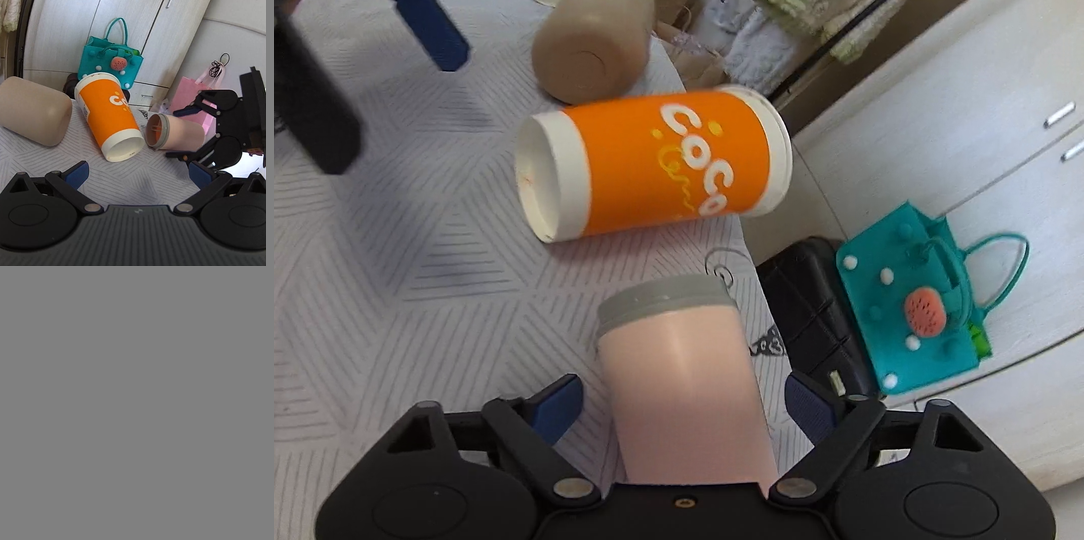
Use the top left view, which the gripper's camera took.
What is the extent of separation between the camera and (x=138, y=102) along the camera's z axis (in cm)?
115.6

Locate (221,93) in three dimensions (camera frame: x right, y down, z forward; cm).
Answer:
(14.7, -6.5, 22.5)

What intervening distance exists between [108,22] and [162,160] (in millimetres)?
787

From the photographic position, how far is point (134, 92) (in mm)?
1078

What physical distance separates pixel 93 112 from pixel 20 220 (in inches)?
7.30

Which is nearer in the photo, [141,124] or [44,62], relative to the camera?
[141,124]

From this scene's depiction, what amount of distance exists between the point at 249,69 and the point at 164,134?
714 millimetres

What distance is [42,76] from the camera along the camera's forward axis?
2.440ft

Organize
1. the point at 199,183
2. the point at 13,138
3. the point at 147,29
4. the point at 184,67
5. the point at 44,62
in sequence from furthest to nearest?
the point at 184,67
the point at 147,29
the point at 44,62
the point at 13,138
the point at 199,183

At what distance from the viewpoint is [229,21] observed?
0.649 m

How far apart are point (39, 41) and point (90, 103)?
0.719 meters

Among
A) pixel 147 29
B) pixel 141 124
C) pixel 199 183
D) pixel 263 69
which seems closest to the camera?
pixel 199 183

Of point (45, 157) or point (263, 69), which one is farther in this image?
point (263, 69)

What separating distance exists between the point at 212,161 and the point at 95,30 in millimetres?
830

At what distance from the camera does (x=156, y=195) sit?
203 mm

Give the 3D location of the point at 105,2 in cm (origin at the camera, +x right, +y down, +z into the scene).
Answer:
(-15.0, -67.0, 59.4)

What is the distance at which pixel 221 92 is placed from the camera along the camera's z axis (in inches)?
8.88

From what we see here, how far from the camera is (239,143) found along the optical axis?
0.178m

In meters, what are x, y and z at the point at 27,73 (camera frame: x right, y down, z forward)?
(-0.599, -0.328, 0.692)

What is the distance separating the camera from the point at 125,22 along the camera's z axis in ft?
2.329

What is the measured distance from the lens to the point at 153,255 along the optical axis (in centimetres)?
3.7

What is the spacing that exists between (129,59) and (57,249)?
2.485 feet

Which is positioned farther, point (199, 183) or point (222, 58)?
point (222, 58)
